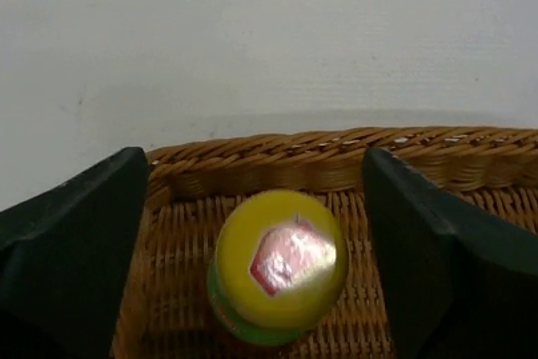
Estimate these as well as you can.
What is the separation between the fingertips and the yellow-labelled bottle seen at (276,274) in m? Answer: 0.036
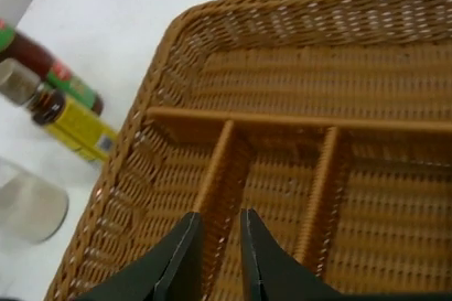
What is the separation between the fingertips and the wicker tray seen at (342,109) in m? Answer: 0.239
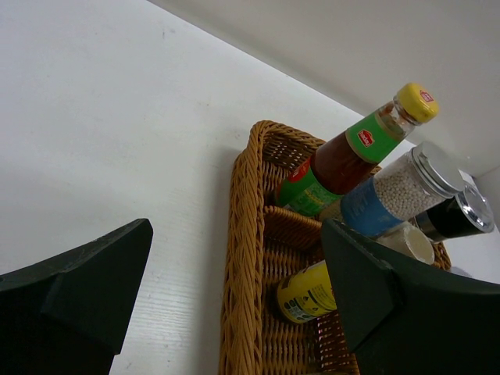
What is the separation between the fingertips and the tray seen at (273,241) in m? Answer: 0.188
